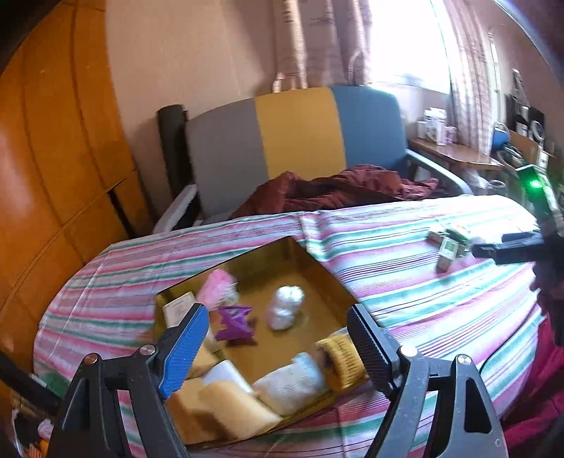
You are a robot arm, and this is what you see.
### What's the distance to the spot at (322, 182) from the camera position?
Somewhere near 66.1 cm.

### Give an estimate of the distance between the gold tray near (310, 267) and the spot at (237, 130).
I get 84.6 cm.

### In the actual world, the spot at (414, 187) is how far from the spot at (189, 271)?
approx 72.8 cm

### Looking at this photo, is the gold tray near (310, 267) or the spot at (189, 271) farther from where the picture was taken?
That would be the spot at (189, 271).

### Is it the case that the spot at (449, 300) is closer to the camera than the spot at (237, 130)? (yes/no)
yes

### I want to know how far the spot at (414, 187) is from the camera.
The camera is 61.6 cm from the spot at (414, 187).

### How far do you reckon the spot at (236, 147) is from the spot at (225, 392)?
About 100.2 cm apart.

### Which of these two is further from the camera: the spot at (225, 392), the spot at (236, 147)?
My answer is the spot at (236, 147).

